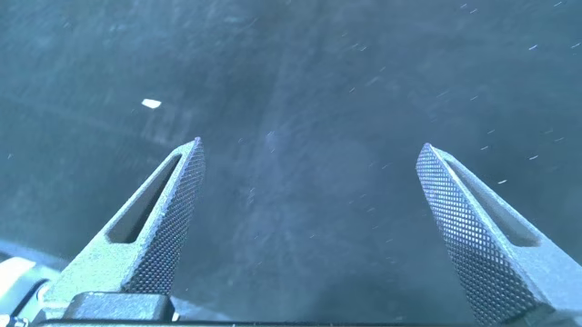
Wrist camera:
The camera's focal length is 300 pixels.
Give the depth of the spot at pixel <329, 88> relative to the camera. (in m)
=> 0.330 m
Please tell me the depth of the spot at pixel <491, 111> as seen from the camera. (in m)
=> 0.308 m
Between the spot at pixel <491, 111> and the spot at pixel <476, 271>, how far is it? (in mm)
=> 280 mm
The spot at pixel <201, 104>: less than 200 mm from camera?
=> no
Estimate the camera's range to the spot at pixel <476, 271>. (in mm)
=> 92 mm
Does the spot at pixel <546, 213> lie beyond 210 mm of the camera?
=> yes
